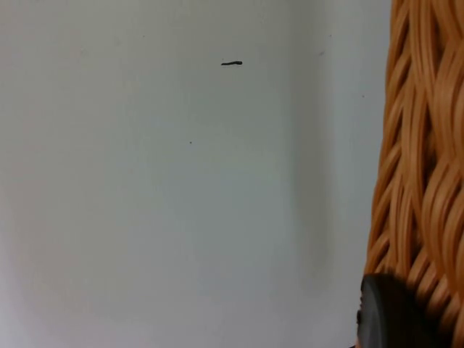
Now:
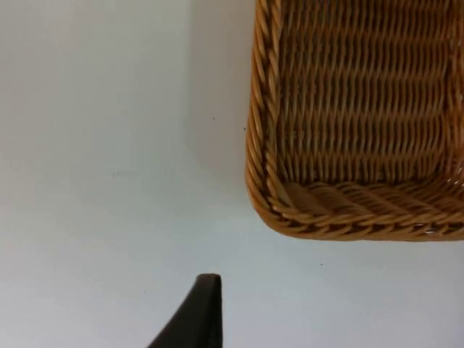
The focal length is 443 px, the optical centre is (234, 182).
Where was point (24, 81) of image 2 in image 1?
out of view
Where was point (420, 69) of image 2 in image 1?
out of view
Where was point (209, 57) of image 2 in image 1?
out of view
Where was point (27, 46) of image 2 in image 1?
out of view
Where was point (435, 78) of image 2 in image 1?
out of view
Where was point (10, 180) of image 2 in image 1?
out of view
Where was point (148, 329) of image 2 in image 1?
out of view
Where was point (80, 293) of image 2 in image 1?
out of view
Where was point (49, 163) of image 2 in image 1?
out of view
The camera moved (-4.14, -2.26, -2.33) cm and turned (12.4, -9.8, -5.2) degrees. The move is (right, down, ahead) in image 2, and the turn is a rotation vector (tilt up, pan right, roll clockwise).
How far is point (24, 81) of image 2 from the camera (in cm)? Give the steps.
Same point in image 1: out of view, so can't triangulate
Depth ≈ 26.6 cm
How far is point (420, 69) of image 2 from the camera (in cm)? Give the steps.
Same point in image 1: out of view, so can't triangulate
Depth ≈ 30.7 cm
